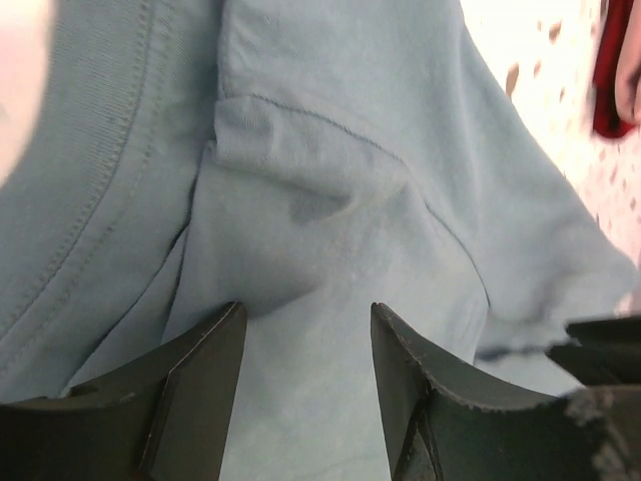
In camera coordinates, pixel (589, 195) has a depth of 37.8 cm.
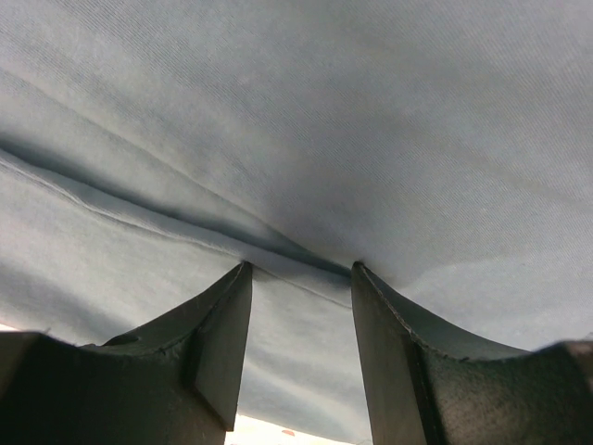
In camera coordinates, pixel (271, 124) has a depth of 11.7 cm.
